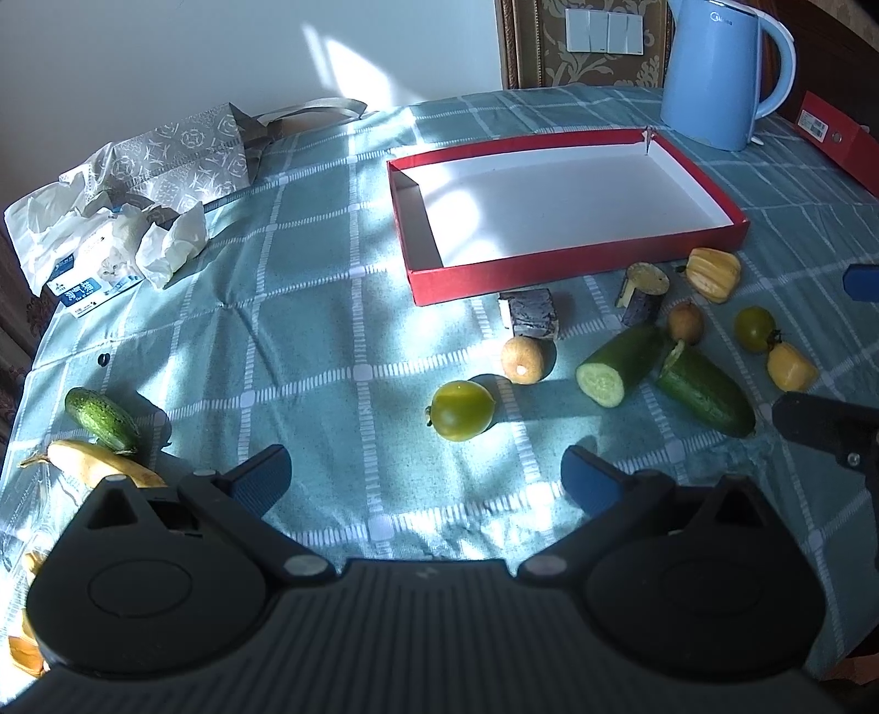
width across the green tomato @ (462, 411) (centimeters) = 4
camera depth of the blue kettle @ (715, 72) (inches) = 14
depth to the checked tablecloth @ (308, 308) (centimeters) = 32
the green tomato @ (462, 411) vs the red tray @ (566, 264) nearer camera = green tomato
